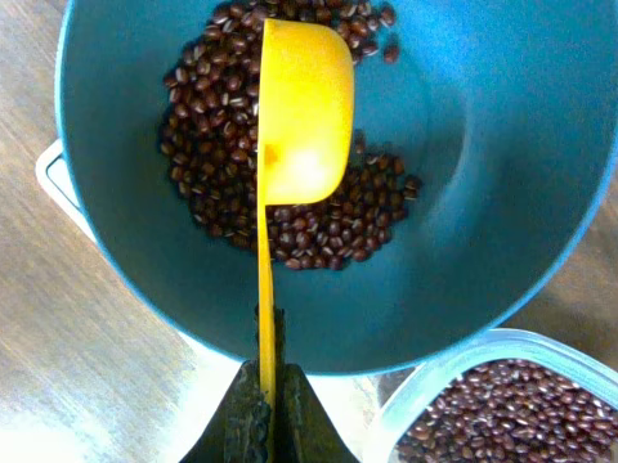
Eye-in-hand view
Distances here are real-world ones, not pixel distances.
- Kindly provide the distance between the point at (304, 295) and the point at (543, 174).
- 10.7 centimeters
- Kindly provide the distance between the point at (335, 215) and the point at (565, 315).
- 17.8 centimeters
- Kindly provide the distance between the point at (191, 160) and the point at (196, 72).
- 3.7 centimeters
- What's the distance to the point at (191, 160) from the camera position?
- 18.4 centimeters
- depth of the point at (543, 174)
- 15.8 centimeters
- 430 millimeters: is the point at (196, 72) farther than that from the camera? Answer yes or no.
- No
